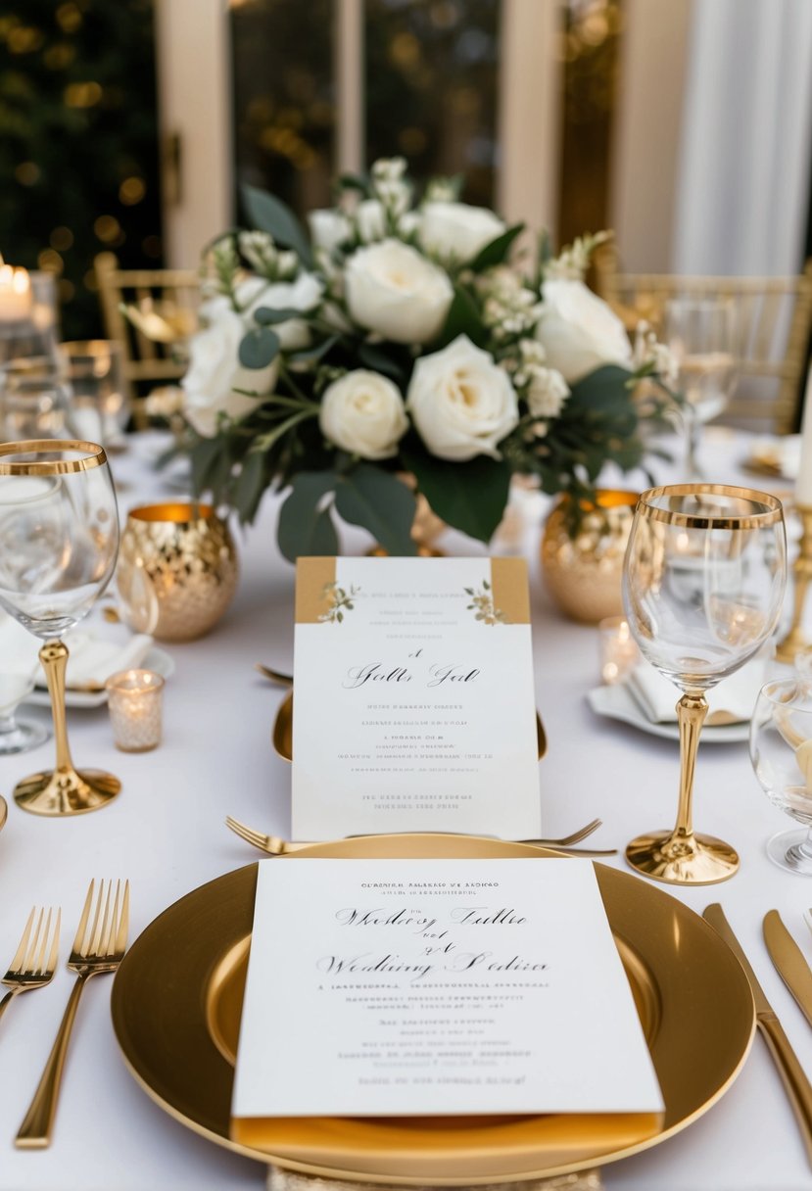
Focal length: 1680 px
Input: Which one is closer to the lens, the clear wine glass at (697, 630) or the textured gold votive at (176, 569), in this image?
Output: the clear wine glass
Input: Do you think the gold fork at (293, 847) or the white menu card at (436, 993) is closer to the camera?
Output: the white menu card
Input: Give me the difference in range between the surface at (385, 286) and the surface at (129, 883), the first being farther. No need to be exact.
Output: approximately 24 centimeters
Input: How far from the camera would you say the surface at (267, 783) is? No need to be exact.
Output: approximately 95 centimeters
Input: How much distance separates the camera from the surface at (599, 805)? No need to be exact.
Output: approximately 93 centimeters
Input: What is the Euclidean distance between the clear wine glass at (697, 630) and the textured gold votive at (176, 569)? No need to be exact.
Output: approximately 38 centimeters
